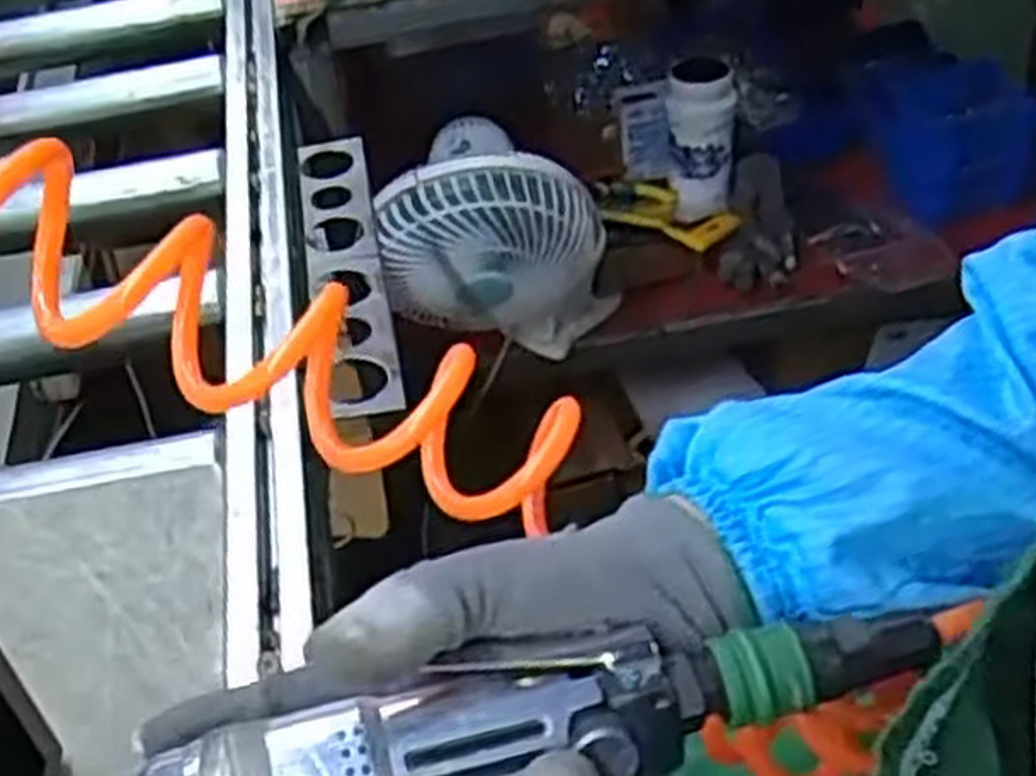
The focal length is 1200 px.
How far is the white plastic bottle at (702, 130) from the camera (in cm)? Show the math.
Edges: (702, 58), (702, 219)
Real size: about 17.0 cm
Apparent size = 219 - 58 = 161 px
Depth = focal length * real size / apparent size = 1200 * 17.0 / 161 = 126.7 cm
